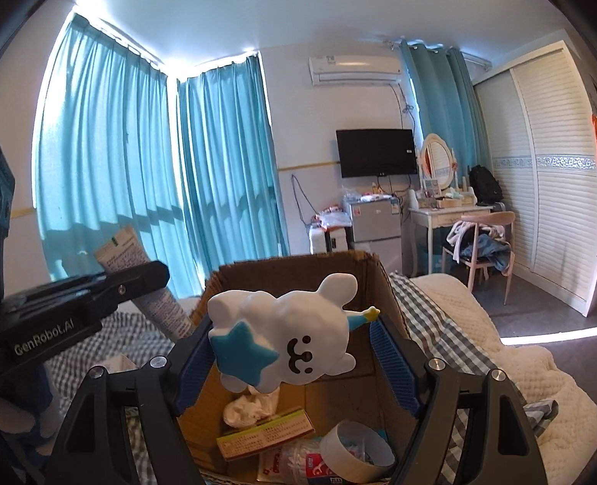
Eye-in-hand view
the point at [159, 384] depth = 5.9 cm
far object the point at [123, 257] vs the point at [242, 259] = the point at [242, 259]
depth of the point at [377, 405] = 25.6 cm
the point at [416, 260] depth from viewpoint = 203.0 cm
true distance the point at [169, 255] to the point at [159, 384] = 201.2 cm
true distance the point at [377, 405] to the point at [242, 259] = 213.2 cm
